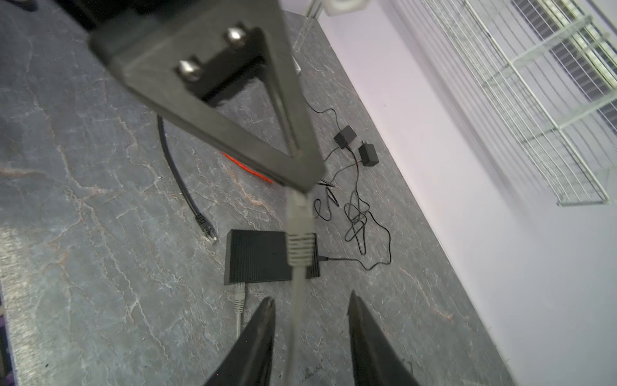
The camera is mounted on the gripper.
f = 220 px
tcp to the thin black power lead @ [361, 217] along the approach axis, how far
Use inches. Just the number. 13.0
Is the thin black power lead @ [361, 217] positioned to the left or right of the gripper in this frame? right
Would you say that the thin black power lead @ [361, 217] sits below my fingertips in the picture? no
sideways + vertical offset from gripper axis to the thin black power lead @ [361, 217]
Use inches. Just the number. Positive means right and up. (4.4, -7.3)
